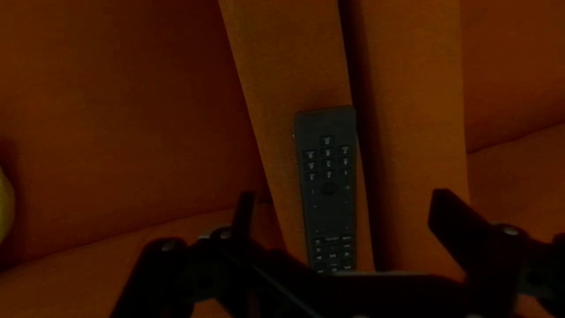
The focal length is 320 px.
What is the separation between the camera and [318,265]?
30.4 cm

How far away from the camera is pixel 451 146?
0.939 ft

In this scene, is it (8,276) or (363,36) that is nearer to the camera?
(363,36)

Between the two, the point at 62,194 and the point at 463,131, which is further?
the point at 62,194

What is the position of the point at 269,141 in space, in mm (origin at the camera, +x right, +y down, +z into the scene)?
(-12, -16, 269)

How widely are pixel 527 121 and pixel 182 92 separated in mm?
514

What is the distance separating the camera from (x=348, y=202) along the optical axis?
27.0 centimetres

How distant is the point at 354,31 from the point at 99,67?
0.32 meters

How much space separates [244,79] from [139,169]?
0.899ft

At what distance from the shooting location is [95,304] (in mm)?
358

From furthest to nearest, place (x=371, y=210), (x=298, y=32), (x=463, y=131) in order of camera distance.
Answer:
(x=371, y=210) → (x=463, y=131) → (x=298, y=32)

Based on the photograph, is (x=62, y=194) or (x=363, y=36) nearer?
(x=363, y=36)

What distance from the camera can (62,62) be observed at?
1.294ft

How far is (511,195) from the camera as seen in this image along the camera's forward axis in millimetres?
427

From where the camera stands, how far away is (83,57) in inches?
15.60

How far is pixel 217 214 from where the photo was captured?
486 mm

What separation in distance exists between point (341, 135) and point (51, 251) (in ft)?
1.58

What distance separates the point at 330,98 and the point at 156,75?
262 mm

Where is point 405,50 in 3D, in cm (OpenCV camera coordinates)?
(9.5, -8.6, 25.2)

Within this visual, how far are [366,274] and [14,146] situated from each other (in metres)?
0.50

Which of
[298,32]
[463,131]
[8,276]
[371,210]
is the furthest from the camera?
[8,276]

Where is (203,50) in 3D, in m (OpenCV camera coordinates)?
(-0.104, -0.142, 0.416)

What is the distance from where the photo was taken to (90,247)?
0.47 meters
